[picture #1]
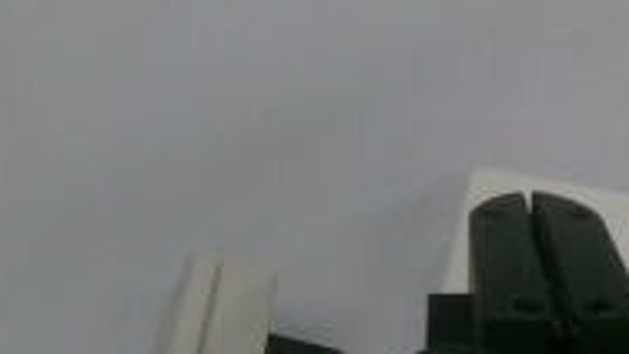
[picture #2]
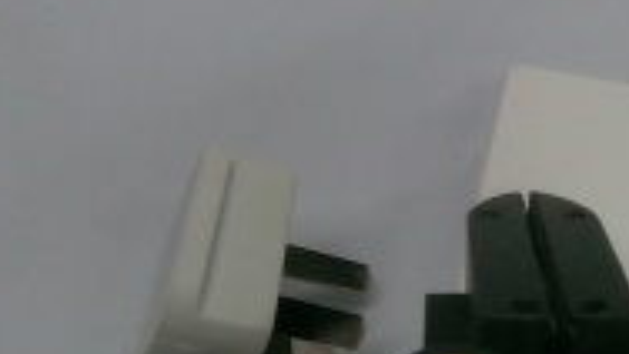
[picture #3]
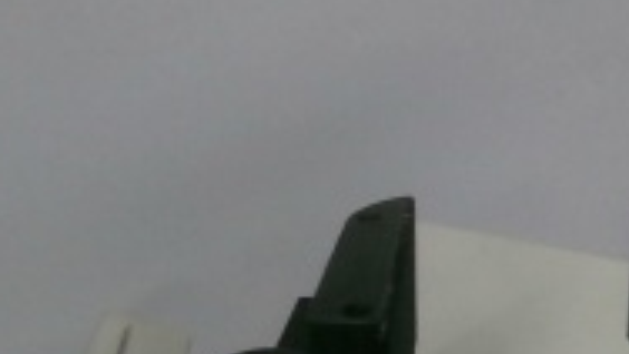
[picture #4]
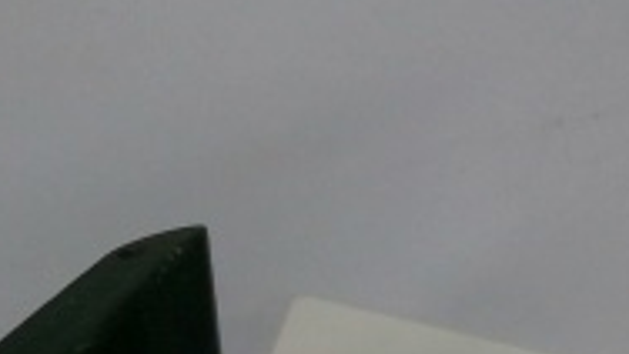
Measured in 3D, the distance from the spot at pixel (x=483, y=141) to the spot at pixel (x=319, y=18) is 78 millimetres.
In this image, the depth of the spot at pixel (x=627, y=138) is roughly 226 millimetres.
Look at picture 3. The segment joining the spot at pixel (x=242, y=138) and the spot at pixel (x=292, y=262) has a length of 42 millimetres.
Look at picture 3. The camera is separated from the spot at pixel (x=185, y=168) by 199 millimetres.
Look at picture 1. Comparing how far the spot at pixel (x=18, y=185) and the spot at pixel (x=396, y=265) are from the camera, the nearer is the spot at pixel (x=396, y=265).
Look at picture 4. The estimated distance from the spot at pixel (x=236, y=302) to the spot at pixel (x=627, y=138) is 134 millimetres.
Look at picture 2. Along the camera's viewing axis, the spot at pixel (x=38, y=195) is 169 millimetres out.
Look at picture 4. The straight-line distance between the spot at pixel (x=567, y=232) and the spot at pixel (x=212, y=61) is 126 millimetres.
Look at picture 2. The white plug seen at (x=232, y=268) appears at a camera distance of 113 millimetres.
